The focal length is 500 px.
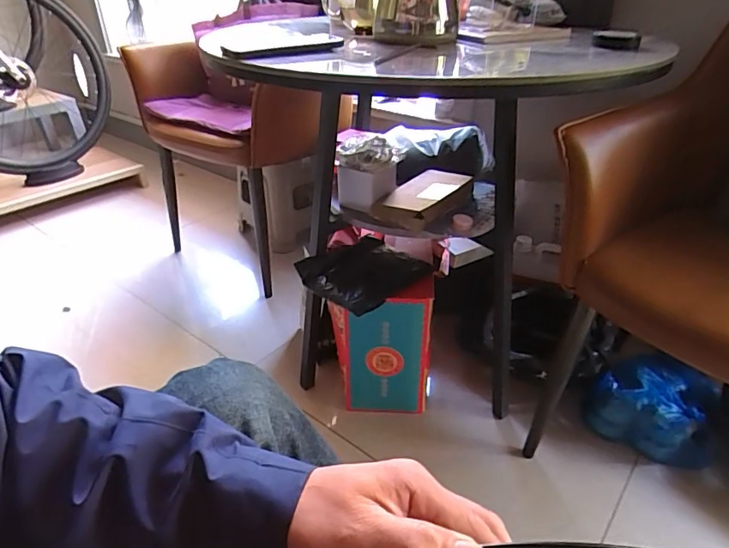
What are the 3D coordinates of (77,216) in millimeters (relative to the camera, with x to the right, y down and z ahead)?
(-1085, -219, 1879)

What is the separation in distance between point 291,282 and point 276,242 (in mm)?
137

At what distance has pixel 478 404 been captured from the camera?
3.449 feet

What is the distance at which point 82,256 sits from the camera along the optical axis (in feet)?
6.005

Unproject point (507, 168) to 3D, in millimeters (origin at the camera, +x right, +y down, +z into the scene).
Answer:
(256, -188, 890)

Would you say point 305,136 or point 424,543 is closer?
point 424,543

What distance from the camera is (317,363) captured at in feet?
3.728

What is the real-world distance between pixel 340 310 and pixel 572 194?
0.456m

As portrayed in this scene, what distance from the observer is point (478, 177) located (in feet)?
3.338

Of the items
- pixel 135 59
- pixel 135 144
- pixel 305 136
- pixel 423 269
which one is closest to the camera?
pixel 423 269

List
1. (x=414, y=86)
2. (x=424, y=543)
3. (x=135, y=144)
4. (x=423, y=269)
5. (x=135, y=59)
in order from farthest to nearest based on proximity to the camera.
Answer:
1. (x=135, y=144)
2. (x=135, y=59)
3. (x=423, y=269)
4. (x=414, y=86)
5. (x=424, y=543)

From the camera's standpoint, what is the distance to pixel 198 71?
1.334 m

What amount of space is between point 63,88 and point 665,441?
91.89 inches

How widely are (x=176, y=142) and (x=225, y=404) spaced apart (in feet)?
3.492

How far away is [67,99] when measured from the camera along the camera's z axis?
2.012 meters

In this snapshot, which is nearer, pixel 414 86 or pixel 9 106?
pixel 414 86

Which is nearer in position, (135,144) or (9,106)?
(9,106)

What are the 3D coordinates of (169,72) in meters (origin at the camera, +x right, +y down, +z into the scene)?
(-0.539, -0.555, 1.372)

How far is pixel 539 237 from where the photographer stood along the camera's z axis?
122.7 cm

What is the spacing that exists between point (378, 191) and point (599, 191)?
37.7 centimetres

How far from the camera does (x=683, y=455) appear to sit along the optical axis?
926mm

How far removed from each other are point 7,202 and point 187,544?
1.941 metres

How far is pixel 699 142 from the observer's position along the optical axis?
0.815 metres
